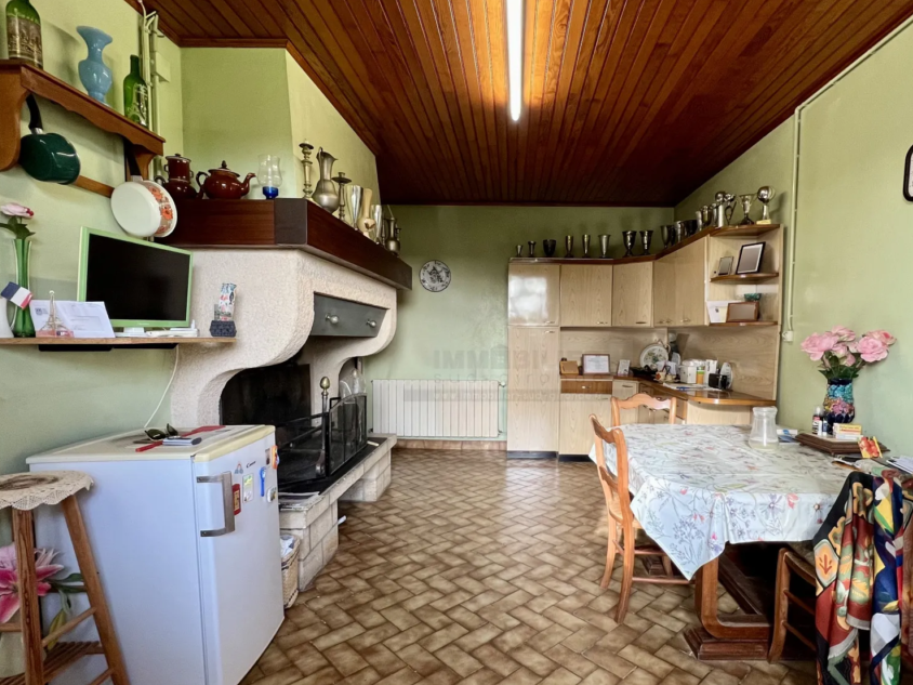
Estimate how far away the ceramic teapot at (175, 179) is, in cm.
211.3
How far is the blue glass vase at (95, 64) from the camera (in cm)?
171.5
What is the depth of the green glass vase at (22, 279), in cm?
150.6
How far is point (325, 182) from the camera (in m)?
2.537
